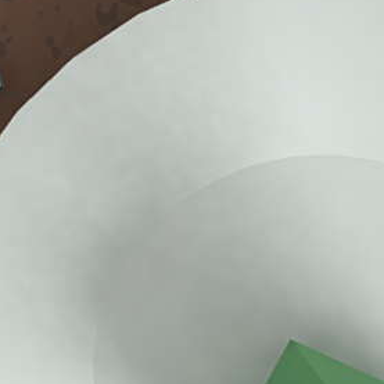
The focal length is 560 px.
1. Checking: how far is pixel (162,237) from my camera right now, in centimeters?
about 15.2 centimeters
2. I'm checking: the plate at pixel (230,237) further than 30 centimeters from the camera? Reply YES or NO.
NO
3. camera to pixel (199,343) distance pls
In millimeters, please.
about 157 millimeters
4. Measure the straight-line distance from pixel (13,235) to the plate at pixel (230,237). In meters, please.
about 0.058 meters
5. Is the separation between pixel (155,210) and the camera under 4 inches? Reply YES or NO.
NO
